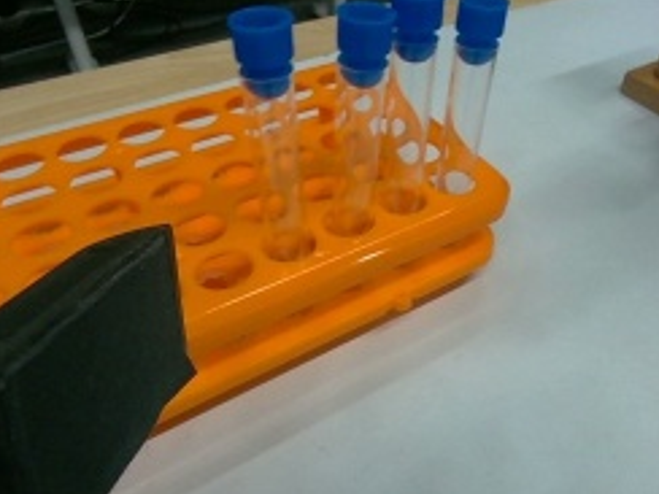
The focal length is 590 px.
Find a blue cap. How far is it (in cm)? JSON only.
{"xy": [365, 17], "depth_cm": 15.9}
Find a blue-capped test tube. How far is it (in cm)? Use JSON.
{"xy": [260, 25], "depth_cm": 15.1}
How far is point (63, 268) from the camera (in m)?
0.072
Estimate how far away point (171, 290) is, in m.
0.081
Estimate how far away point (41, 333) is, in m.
0.059
